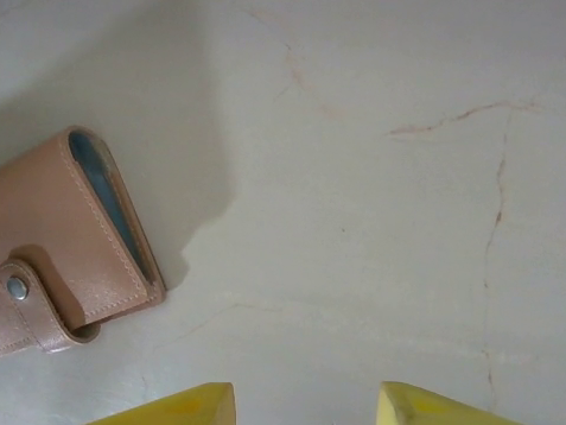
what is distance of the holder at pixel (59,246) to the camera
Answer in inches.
The holder at pixel (59,246) appears at a camera distance of 7.2 inches.
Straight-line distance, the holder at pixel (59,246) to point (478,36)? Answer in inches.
The distance separating the holder at pixel (59,246) and point (478,36) is roughly 6.5 inches.
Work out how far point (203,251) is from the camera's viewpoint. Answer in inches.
The photo places point (203,251) at a depth of 7.3 inches.
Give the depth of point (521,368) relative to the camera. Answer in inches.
The camera is separated from point (521,368) by 5.9 inches.
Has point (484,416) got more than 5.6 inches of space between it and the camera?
Nope
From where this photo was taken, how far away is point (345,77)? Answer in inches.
The photo places point (345,77) at a depth of 6.1 inches.
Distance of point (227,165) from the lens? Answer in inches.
The photo places point (227,165) at a depth of 6.9 inches.
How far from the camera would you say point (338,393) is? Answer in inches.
Point (338,393) has a depth from the camera of 6.9 inches.
